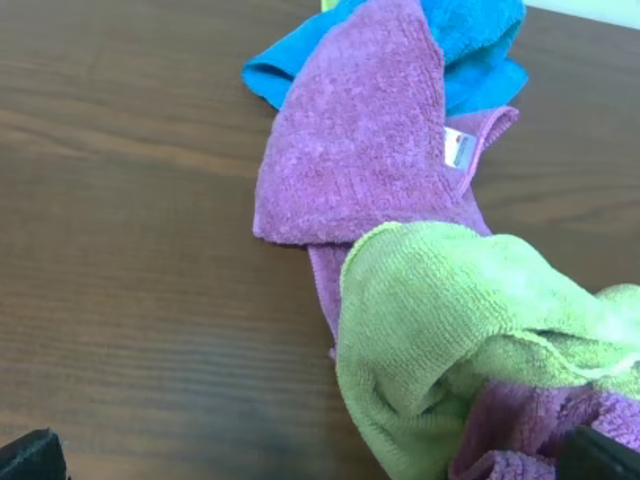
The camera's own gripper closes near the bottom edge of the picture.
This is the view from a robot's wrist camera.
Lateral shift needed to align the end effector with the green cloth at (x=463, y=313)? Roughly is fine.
right by 5 cm
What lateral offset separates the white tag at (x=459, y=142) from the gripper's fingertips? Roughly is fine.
right by 9 cm
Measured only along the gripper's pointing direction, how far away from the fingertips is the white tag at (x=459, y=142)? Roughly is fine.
23 cm
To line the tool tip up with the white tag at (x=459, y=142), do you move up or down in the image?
up
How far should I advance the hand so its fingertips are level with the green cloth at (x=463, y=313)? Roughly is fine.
8 cm
